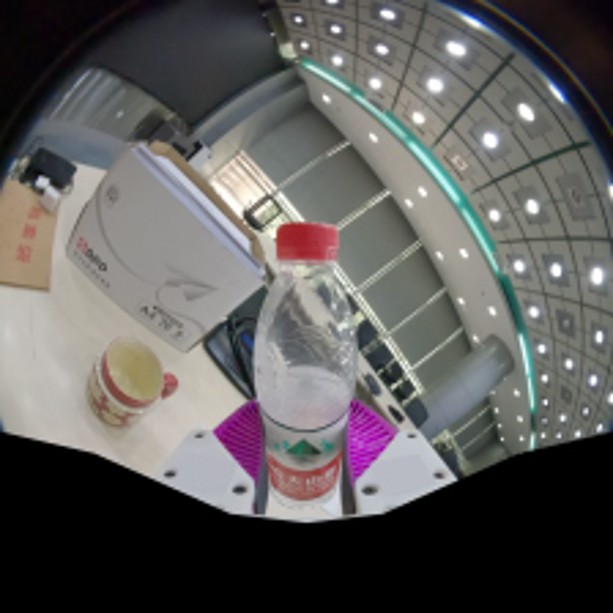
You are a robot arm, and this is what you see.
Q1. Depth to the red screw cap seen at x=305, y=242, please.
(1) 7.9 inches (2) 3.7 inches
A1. 2

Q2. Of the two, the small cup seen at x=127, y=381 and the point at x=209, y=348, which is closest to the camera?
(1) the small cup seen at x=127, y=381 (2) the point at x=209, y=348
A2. 1

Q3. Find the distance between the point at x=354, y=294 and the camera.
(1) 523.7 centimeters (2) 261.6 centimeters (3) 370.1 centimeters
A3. 1

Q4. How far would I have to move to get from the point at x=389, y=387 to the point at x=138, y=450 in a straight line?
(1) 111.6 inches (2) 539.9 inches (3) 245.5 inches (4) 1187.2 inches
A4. 3

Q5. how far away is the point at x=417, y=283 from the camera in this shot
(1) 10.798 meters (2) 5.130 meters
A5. 2

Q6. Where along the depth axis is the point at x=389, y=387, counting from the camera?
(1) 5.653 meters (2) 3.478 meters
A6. 1

